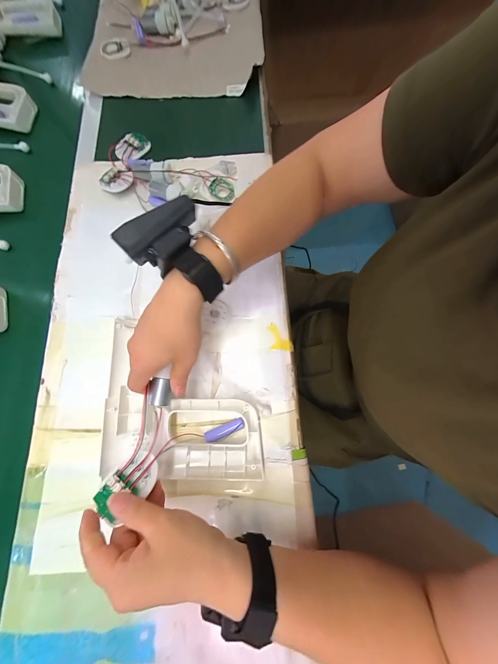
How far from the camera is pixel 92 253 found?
33.8 cm

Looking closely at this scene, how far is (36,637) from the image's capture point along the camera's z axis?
0.236m

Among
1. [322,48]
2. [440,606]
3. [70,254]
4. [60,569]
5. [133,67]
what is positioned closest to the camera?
[440,606]

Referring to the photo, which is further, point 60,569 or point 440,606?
point 60,569

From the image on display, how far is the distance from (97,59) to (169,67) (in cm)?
16.4

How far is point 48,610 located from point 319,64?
1.464m

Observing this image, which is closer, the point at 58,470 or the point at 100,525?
the point at 100,525

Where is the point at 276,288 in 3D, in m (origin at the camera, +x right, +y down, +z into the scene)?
(0.041, -0.065, 0.331)

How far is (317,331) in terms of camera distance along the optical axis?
40.1 centimetres

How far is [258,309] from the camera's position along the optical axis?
1.075 feet

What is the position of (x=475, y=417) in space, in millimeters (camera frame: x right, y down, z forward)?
(149, 56, 148)

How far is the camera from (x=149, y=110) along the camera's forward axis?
0.444 metres

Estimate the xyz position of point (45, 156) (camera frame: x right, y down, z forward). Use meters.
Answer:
(-0.394, -0.340, 0.433)

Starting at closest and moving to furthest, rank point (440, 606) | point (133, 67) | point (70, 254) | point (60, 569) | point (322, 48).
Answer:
point (440, 606) → point (60, 569) → point (70, 254) → point (133, 67) → point (322, 48)

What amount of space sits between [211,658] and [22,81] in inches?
39.00

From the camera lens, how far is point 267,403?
293mm

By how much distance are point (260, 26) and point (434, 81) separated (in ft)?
2.459

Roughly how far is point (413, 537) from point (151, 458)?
893 mm

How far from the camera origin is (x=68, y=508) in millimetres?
262

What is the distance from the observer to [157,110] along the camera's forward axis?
1.458 feet

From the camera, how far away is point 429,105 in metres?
0.179

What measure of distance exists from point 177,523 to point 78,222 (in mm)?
438
